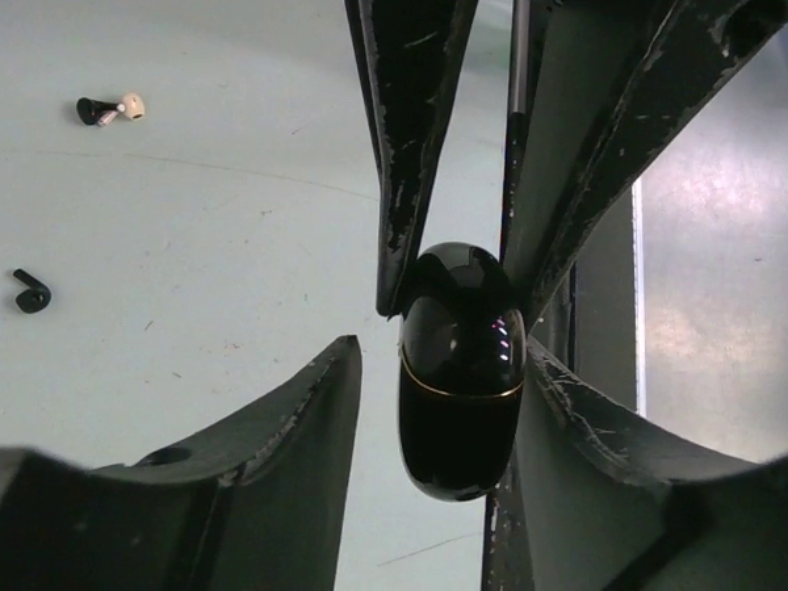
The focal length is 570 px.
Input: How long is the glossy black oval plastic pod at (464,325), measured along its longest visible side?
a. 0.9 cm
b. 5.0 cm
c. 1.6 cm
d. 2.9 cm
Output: b
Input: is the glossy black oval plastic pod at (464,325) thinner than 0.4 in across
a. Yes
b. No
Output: b
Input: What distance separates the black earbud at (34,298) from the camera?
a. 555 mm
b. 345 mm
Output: b
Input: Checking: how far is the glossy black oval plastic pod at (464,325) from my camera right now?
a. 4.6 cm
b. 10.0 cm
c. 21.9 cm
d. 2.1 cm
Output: b
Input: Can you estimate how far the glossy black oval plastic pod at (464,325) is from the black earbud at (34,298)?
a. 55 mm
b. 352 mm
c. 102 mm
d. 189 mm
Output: b
